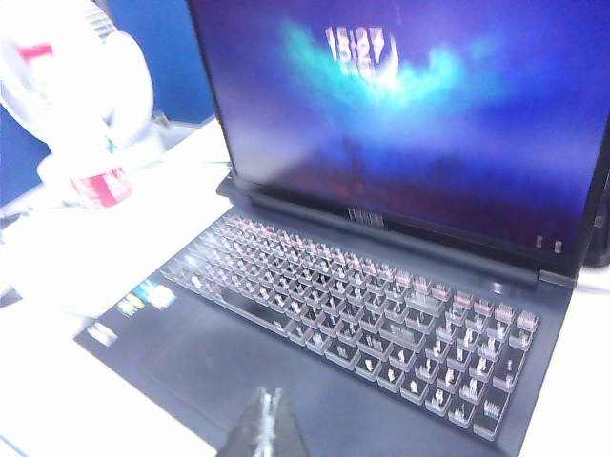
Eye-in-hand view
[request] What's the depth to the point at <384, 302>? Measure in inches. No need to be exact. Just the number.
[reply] 14
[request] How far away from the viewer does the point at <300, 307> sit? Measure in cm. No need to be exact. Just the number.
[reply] 37
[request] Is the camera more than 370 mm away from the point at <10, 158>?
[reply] yes
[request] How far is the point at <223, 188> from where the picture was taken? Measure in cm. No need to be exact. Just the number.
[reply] 56
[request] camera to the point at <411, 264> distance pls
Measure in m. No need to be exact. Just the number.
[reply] 0.39
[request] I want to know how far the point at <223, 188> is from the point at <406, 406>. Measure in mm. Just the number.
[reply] 367
